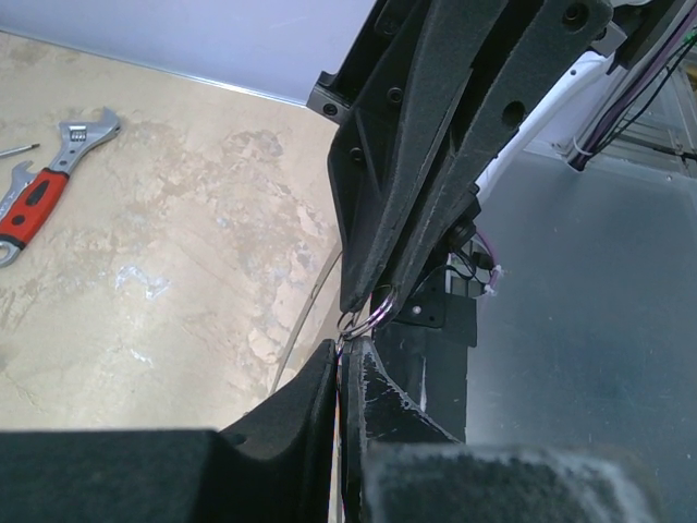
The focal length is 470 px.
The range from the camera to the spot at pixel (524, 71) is 5.7 inches.
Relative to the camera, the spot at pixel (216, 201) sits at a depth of 24.0 inches.
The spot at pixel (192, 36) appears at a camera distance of 28.6 inches.
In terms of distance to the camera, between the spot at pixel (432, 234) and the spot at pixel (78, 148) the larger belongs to the spot at pixel (78, 148).
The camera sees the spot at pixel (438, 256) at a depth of 22.6 inches.
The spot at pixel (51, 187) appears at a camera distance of 22.2 inches.
